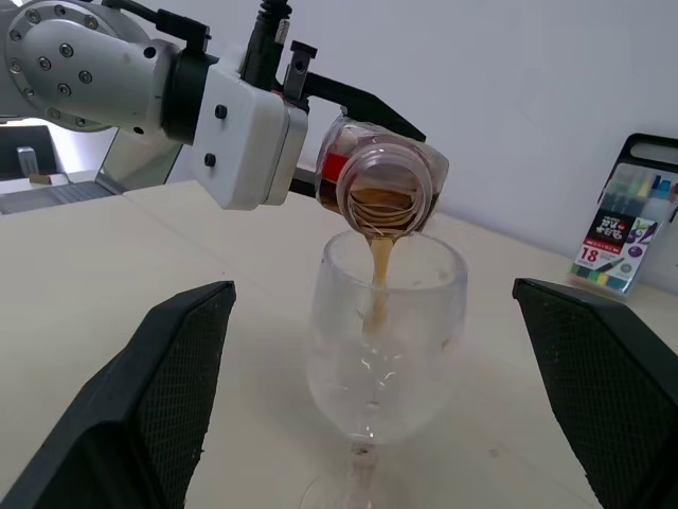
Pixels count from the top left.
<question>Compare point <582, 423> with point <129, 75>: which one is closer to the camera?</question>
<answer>The nearer one is point <582, 423>.</answer>
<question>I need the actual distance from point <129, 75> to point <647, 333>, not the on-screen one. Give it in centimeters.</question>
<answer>approx 21 cm</answer>
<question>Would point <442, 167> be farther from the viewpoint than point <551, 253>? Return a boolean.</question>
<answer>false</answer>
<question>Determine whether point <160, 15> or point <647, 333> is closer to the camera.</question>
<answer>Point <647, 333> is nearer the lens.</answer>
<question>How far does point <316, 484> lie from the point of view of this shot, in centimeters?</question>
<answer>26 cm from the camera.</answer>
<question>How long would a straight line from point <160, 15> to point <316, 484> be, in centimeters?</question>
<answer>Estimated: 28 cm.</answer>
